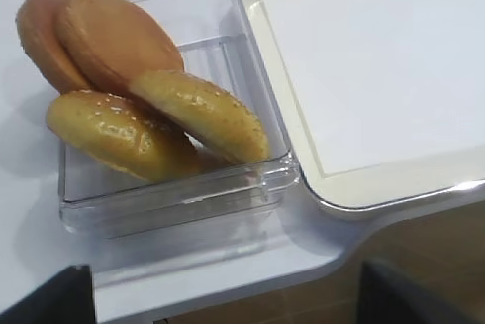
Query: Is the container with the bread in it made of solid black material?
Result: No, the container holding the bread is clear and see-through.
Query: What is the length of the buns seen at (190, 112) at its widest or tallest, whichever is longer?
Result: 3.2 inches
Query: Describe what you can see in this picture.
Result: Several bread buns or bun halves are piled in a clear container on a pale surface, next to a white panel with a rounded corner, with a brown floor below and dark gripper tips at the bottom edge.
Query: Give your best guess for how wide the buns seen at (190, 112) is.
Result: 1.3 inches
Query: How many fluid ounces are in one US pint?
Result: 16 fluid ounces
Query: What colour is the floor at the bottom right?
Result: Brown
